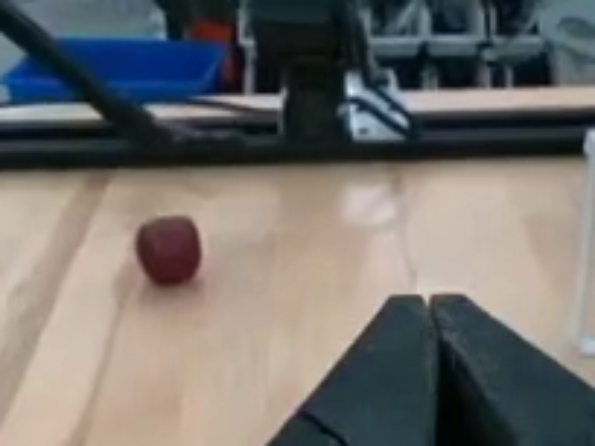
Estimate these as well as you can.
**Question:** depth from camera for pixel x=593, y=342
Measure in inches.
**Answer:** Roughly 22.0 inches

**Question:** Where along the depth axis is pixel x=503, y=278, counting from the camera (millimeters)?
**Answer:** Roughly 633 millimeters

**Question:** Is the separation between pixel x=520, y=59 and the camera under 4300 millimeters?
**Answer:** Yes

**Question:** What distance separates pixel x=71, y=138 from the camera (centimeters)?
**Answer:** Roughly 83.8 centimeters

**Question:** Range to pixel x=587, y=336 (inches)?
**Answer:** Roughly 22.3 inches

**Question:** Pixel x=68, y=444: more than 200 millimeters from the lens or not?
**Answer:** Yes

